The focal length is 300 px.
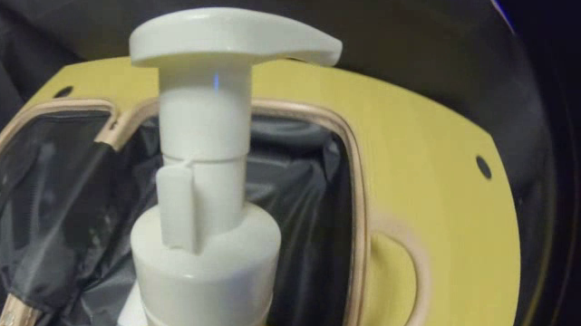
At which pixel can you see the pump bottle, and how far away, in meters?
(208, 264), 0.065 meters

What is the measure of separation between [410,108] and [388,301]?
350 millimetres

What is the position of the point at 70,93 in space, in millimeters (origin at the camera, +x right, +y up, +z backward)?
(-388, 165, -394)

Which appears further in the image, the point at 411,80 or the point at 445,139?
the point at 411,80

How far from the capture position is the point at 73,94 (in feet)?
1.29

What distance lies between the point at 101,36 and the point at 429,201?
0.59m

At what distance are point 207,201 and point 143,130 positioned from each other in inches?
9.30

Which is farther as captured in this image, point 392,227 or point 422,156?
point 422,156

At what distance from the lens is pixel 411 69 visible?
1.629 ft

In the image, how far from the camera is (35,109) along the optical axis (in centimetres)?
26.5

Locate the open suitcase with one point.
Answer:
[349,227]

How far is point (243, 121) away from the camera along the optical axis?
7.0 cm

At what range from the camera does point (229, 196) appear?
0.235ft

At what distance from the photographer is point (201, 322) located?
0.218 feet

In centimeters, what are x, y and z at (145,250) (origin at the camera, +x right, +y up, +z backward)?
(-3.8, -2.7, -6.6)

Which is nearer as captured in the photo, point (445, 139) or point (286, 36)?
point (286, 36)

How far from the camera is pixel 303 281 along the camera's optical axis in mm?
207

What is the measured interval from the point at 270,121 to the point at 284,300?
18.8cm

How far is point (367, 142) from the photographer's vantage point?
371 millimetres
